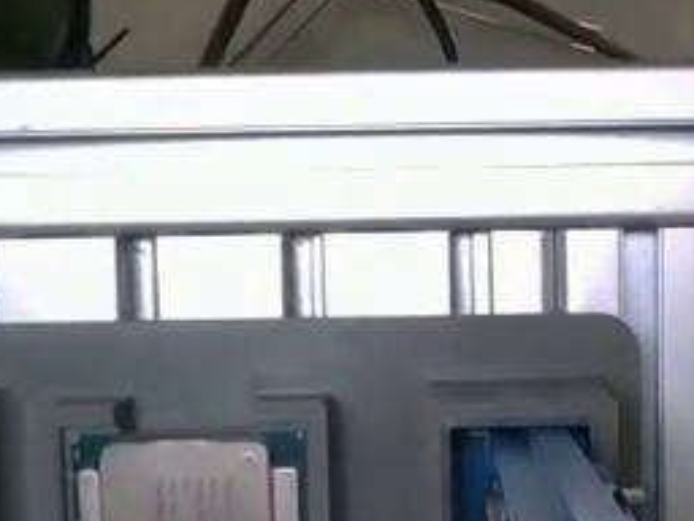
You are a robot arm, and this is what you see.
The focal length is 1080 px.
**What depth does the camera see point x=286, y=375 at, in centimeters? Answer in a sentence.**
The picture puts point x=286, y=375 at a depth of 25.5 centimeters.

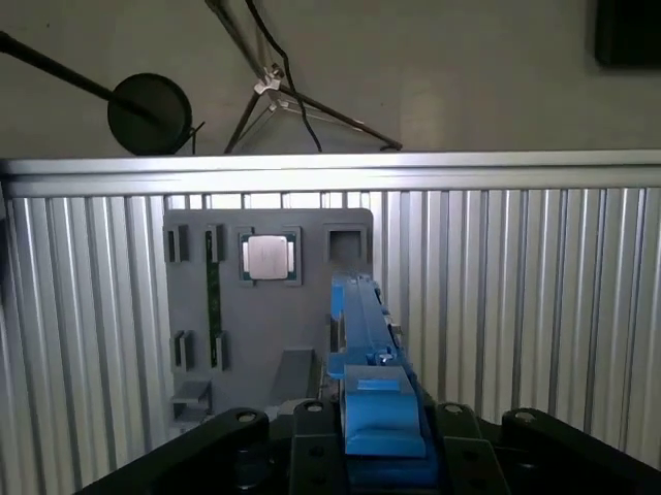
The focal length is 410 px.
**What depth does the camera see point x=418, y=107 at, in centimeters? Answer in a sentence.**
The picture puts point x=418, y=107 at a depth of 118.7 centimeters.

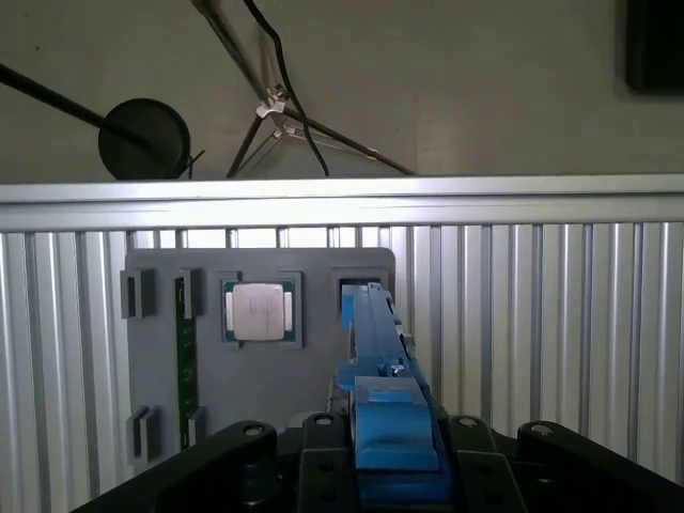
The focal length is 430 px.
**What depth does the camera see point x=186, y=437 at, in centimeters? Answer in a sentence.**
The picture puts point x=186, y=437 at a depth of 31.0 centimeters.

